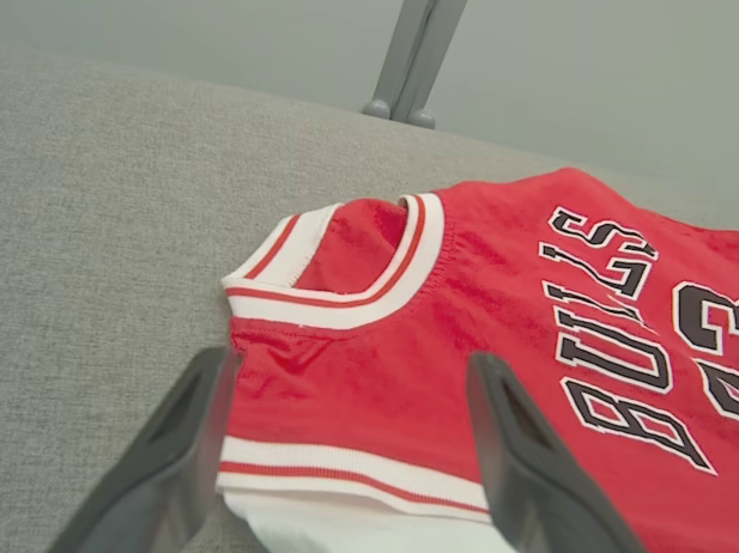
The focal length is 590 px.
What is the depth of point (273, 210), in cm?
29.0
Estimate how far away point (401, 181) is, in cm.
35.3
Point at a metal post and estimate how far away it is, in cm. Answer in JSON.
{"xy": [429, 24], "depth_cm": 74.0}
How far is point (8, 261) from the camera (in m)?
0.221
